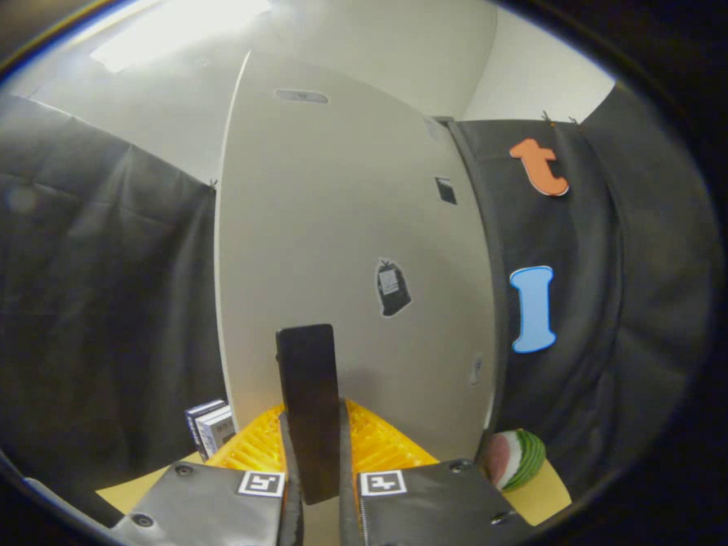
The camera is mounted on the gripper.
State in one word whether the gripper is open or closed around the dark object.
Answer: Closed
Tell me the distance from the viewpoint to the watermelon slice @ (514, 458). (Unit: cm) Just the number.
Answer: 42.8
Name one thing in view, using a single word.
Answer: Watermelon
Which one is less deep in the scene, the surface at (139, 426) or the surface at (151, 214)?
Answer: surface at (139, 426)
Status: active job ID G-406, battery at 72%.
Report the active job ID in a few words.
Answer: Job ID G-406
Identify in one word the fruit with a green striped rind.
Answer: Watermelon
